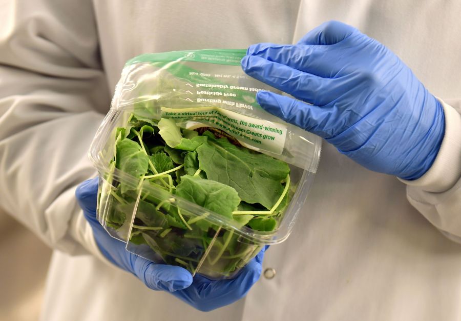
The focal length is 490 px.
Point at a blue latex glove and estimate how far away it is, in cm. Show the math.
Pixel: (352, 98)
Endpoints: (257, 44), (438, 147)
Apparent size = sqrt((438 - 257)**2 + (147 - 44)**2) = 208 px
True size ~ 18.3 cm
Distance = focal length * true size / apparent size = 490 * 18.3 / 208 = 43.1 cm
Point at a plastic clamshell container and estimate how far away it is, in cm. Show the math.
Pixel: (154, 201)
Endpoints: (90, 158), (279, 242)
Apparent size = sqrt((279 - 90)**2 + (242 - 158)**2) = 207 px
True size ~ 17.1 cm
Distance = focal length * true size / apparent size = 490 * 17.1 / 207 = 40.5 cm
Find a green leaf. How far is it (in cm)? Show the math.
Pixel: (243, 171)
Endpoints: (197, 148), (282, 190)
Apparent size = sqrt((282 - 197)**2 + (190 - 148)**2) = 95 px
True size ~ 7.9 cm
Distance = focal length * true size / apparent size = 490 * 7.9 / 95 = 40.7 cm
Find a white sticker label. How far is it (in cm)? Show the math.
Pixel: (235, 126)
Endpoints: (161, 107), (284, 139)
Apparent size = sqrt((284 - 161)**2 + (139 - 107)**2) = 127 px
True size ~ 10.7 cm
Distance = focal length * true size / apparent size = 490 * 10.7 / 127 = 41.3 cm
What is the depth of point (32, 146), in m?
0.574
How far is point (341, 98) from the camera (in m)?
0.422
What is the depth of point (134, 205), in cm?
38.8
